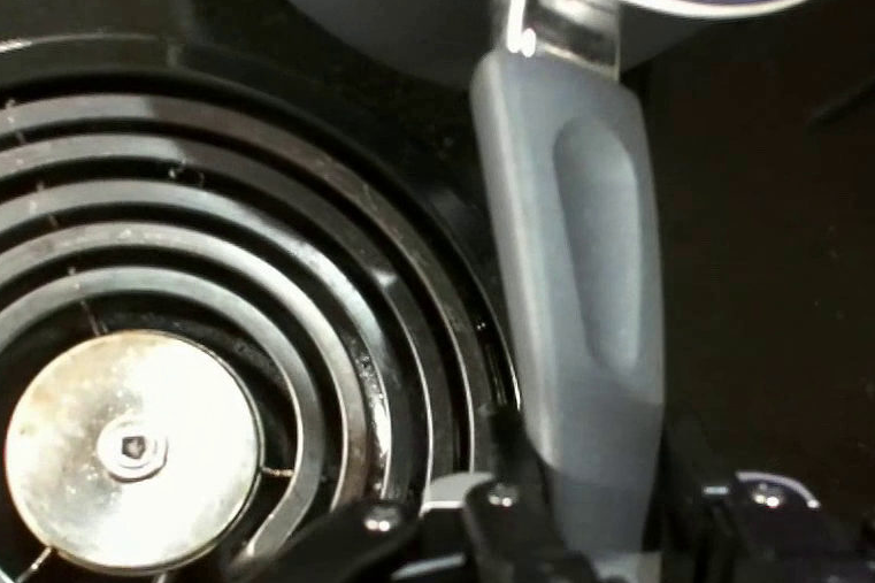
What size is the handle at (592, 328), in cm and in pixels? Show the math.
Actual size ≈ 9.4 cm
Edge pixels: (549, 56), (628, 550)
Apparent size = √((628 − 549)² + (550 − 56)²) = 500 px
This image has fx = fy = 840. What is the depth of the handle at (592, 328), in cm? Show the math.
Depth = focal length × actual size / apparent size = 840 × 9.4 / 500 = 15.8 cm
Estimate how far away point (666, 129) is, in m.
0.275
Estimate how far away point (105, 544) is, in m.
0.207
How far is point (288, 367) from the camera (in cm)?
22.4
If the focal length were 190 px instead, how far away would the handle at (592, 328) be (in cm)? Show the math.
Depth = focal length × actual size / apparent size = 190 × 9.4 / 500 = 3.6 cm
